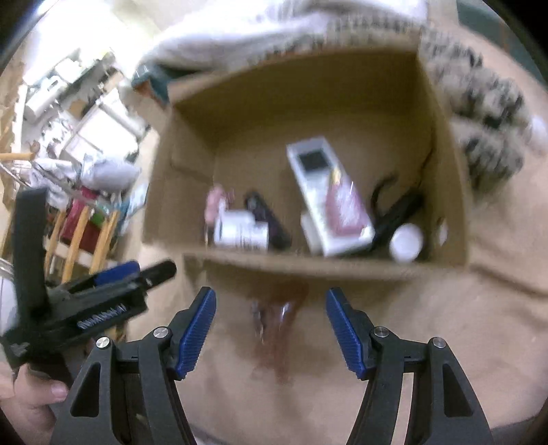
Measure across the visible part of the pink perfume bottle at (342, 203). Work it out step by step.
Actual size: about 3.0 cm
Edge pixels: (325, 211), (359, 196)
Size in pixels = sqrt((359 - 325)^2 + (211 - 196)^2) = 37 px
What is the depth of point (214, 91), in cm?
19.0
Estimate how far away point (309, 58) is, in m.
0.137
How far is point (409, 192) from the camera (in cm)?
17.4
